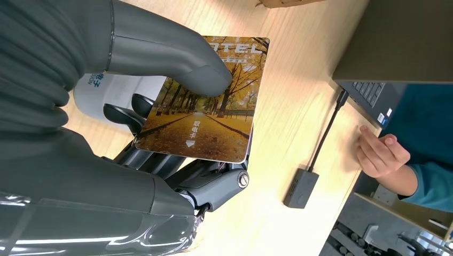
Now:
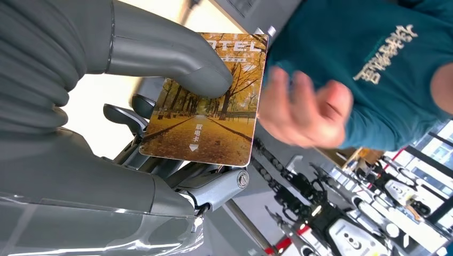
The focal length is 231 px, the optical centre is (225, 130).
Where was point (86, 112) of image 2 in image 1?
[254, 216]
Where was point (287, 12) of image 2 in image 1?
[399, 93]
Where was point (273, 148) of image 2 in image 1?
[344, 219]
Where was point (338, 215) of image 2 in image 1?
out of view
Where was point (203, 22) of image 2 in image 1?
[340, 117]
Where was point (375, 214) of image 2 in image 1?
out of view
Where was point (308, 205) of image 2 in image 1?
out of view
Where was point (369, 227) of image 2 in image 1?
out of view
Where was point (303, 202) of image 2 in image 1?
out of view
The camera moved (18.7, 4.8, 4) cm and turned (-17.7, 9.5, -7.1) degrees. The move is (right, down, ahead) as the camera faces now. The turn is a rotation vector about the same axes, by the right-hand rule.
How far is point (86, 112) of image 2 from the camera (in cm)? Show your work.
Same point in image 1: (254, 216)
Lens distortion: small
With the camera's turn undone = (254, 216) rotated by (17.7, -9.5, 7.1) degrees = (209, 141)
Shift in x = 209 − 86 = 123 px
Pixels from centre = 209 − 225 = -16 px
Depth = (focal length × move right − pixels from centre × move ahead) / shift = (231 × 18.7 − (-16) × 4) / 123 = (4319.7 − (-64)) / 123 = 4383.7 / 123 = 35.6 cm
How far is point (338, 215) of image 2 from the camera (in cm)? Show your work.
Same point in image 1: out of view, so can't triangulate
Depth by eye ≈ 184.6 cm
